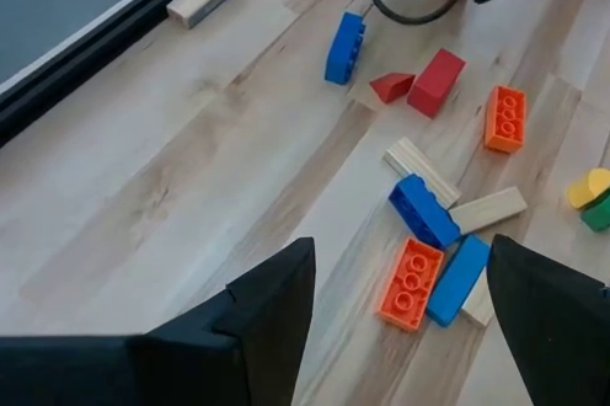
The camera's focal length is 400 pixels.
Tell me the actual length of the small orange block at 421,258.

6.8cm

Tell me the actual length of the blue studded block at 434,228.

6.4cm

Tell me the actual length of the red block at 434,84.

6.6cm

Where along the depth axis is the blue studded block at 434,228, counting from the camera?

32.0cm

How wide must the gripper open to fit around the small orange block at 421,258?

3.1cm

